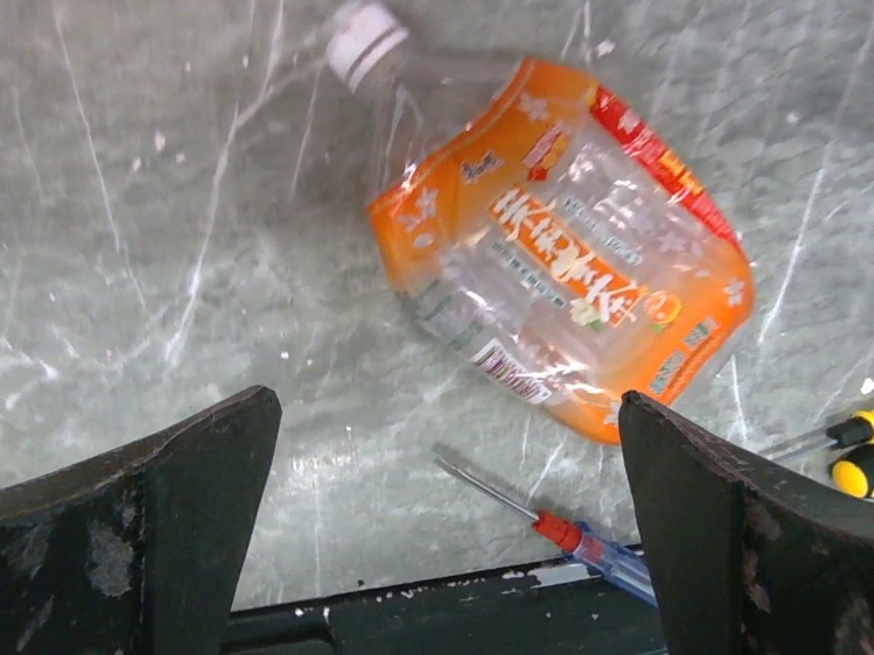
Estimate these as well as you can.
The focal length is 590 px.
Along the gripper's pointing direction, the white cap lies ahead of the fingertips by 14.0 cm.
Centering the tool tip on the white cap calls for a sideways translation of 3.3 cm left.
